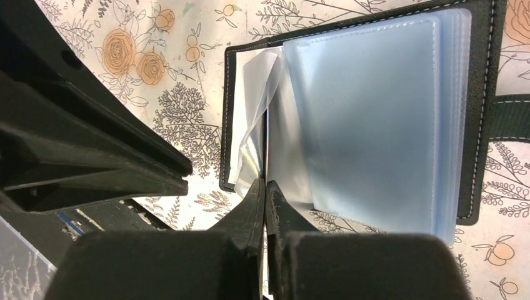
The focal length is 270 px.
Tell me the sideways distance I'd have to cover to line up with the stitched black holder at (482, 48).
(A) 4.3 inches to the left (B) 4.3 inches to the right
B
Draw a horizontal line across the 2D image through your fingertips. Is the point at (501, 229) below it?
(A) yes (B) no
A
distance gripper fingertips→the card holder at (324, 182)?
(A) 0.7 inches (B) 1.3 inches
B
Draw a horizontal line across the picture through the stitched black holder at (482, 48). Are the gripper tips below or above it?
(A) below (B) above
A
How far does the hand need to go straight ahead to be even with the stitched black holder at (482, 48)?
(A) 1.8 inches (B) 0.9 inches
A
